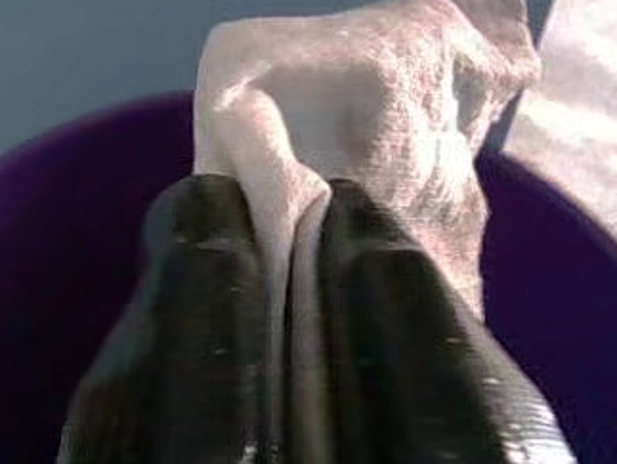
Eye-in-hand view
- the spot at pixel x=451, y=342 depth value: 68 millimetres
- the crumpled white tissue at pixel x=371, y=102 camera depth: 115 millimetres
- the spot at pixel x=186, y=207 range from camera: 84 millimetres
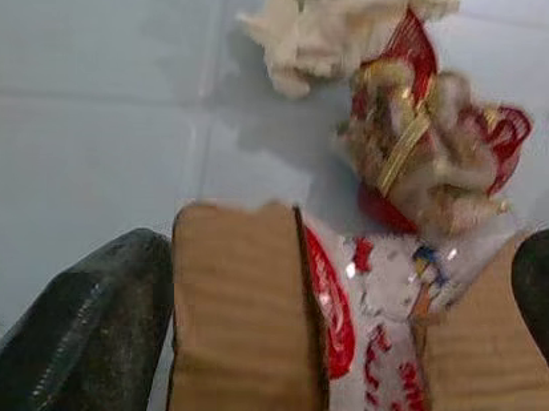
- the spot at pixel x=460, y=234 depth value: 149 millimetres
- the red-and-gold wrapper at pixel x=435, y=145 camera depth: 147 millimetres
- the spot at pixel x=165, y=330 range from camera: 102 millimetres
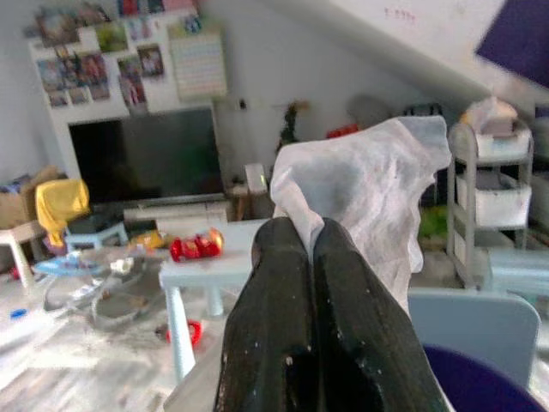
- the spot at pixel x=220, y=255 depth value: 1224 millimetres
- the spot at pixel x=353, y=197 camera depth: 120 millimetres
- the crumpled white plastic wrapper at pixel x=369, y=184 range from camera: 122 millimetres
